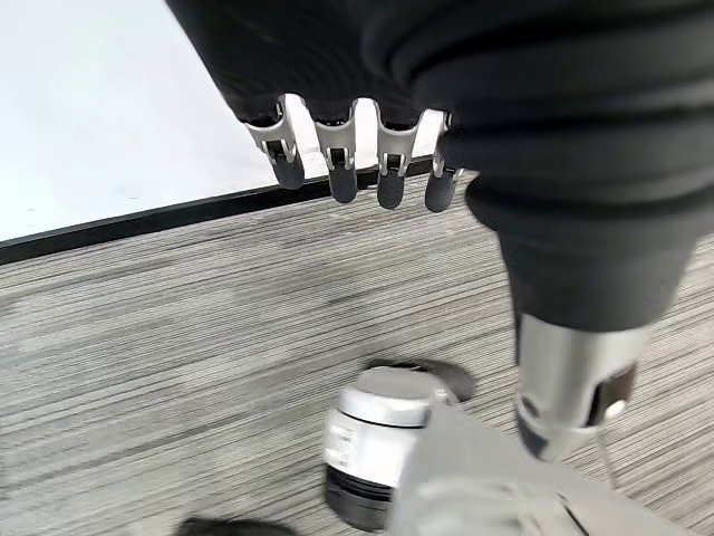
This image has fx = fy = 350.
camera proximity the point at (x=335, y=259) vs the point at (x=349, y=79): the point at (x=349, y=79)
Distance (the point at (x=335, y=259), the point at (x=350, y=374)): 185mm
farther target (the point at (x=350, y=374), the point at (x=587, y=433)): the point at (x=350, y=374)
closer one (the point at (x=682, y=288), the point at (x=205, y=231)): the point at (x=205, y=231)
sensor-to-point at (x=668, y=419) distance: 633mm
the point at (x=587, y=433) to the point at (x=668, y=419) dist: 787mm
